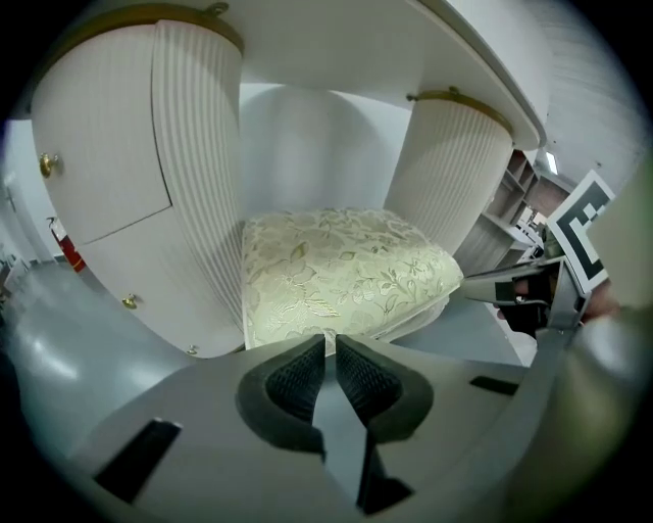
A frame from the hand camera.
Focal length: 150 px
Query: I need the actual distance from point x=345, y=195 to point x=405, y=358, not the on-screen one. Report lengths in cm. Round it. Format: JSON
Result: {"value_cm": 75}
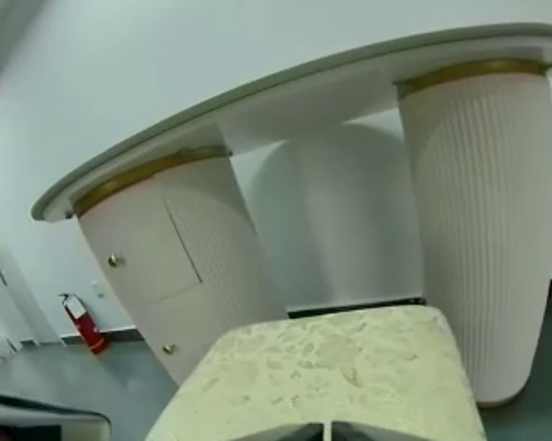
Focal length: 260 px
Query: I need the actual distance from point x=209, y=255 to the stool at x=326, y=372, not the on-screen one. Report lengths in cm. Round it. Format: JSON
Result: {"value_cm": 37}
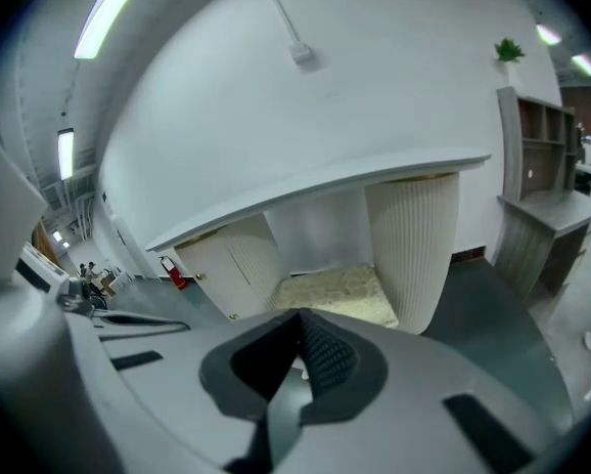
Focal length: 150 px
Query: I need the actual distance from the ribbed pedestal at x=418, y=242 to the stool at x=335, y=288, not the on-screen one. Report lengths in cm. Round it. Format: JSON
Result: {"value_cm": 27}
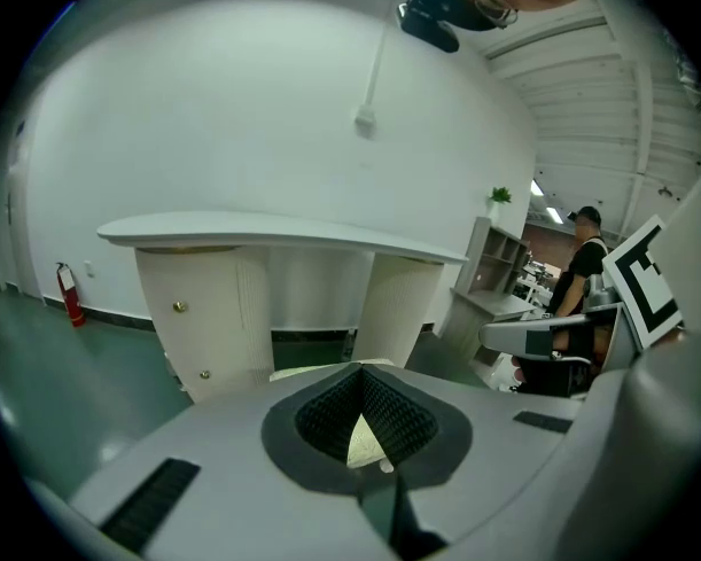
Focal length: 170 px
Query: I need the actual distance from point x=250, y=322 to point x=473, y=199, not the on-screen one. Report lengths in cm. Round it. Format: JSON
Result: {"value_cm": 151}
